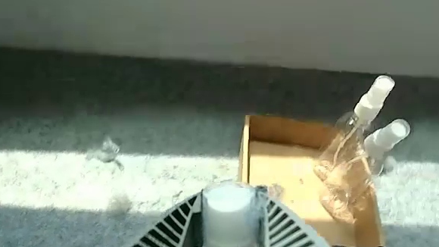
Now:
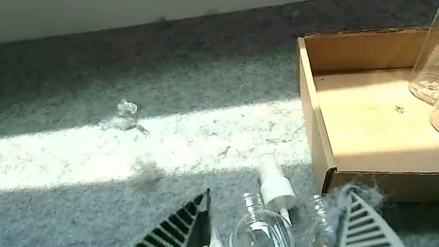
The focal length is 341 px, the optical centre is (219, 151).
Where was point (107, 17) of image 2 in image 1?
[96, 49]
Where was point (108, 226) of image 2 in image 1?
[86, 243]
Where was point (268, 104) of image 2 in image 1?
[215, 158]
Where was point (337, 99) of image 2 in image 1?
[264, 165]
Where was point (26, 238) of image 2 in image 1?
[23, 243]
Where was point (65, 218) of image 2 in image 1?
[54, 232]
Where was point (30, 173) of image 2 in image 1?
[26, 189]
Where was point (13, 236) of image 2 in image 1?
[12, 242]
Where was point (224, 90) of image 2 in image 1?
[186, 138]
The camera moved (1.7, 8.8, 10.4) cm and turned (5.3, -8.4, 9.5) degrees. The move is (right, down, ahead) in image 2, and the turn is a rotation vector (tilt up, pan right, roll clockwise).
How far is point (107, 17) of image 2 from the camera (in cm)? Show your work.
Same point in image 1: (96, 49)
Lens distortion: small
Without the rotation = (96, 49) rotated by (-5.3, 8.4, -9.5) degrees = (140, 102)
Shift in y = 102 − 17 = 85 px
Pixels from centre = 102 − 151 = -49 px
Depth = (focal length × move down − pixels from centre × move ahead) ÷ shift = (341 × 8.8 − (-49) × 10.4) ÷ 85 = (3000.8 − (-509.6)) ÷ 85 = 3510.4 ÷ 85 = 41.3 cm
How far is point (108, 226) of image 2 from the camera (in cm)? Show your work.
Same point in image 1: (86, 243)
Lens distortion: small
Without the rotation = (86, 243) rotated by (-5.3, 8.4, -9.5) degrees = (157, 290)
Shift in y = 290 − 226 = 64 px
Pixels from centre = 290 − 151 = 139 px
Depth = (focal length × move down − pixels from centre × move ahead) ÷ shift = (341 × 8.8 − 139 × 10.4) ÷ 64 = (3000.8 − 1445.6) ÷ 64 = 1555.2 ÷ 64 = 24.3 cm
